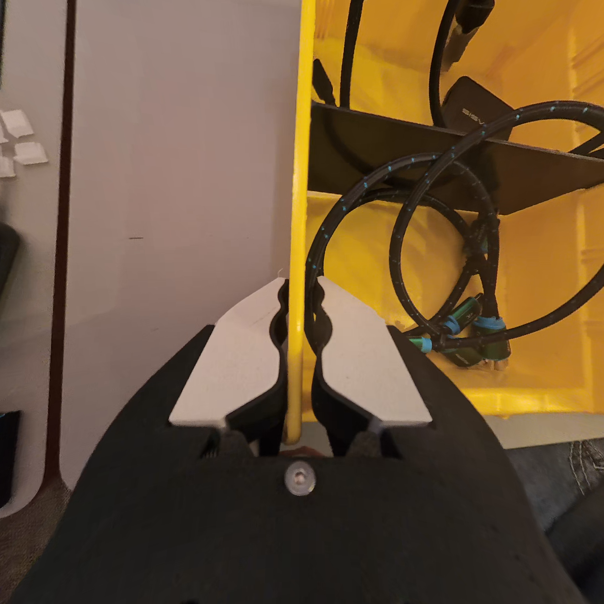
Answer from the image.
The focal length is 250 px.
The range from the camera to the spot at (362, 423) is 2.5 inches.
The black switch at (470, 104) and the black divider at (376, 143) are 5.4 inches apart.
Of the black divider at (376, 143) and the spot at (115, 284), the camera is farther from the spot at (115, 284).
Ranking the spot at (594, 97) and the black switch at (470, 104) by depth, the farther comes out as the black switch at (470, 104).
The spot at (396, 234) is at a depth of 5.4 inches.
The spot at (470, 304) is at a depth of 7.5 inches.
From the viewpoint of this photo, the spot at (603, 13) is 6.2 inches away.
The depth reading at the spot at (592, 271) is 6.4 inches.
